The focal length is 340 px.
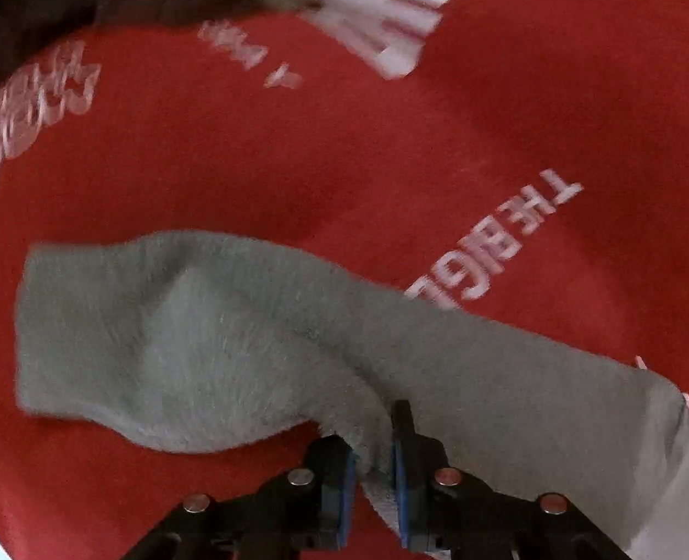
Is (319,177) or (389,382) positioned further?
(319,177)

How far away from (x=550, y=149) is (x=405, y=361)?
25.6 cm

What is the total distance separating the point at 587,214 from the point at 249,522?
0.338 meters

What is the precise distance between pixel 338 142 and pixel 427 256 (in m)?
0.102

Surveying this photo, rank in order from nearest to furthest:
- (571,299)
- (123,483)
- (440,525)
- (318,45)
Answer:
(440,525) < (123,483) < (571,299) < (318,45)

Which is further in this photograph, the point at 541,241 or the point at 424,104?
the point at 424,104

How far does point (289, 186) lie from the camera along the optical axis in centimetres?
19.5

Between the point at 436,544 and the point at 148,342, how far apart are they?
0.131m

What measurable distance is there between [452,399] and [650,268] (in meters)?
0.261

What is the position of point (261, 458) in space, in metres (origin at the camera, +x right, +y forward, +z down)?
(-0.034, 0.118, 0.069)

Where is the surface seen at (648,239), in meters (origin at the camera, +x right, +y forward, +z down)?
(0.273, 0.215, -0.049)

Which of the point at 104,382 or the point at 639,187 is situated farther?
the point at 639,187

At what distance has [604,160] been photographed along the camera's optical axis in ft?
0.723

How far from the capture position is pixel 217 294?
0.142 meters

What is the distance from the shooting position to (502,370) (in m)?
0.148

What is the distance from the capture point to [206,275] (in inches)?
5.74

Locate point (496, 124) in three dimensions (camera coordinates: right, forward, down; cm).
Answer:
(14.2, 28.1, -15.6)

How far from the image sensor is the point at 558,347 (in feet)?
0.547

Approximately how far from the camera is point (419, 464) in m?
0.077

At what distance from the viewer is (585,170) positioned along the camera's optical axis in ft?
0.787

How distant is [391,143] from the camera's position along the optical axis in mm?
243

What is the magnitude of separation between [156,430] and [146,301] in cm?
5.7

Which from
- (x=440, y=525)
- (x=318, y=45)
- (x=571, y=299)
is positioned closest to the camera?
(x=440, y=525)
